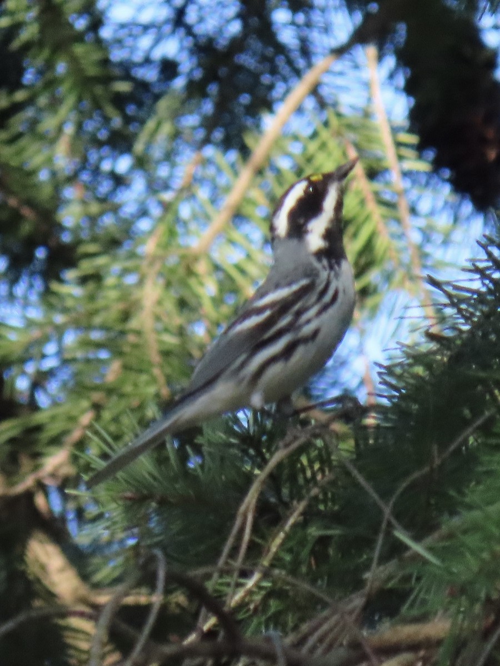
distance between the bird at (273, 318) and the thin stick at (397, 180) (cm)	5.9
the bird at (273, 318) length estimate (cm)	12.2
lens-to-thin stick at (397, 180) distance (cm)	48.6
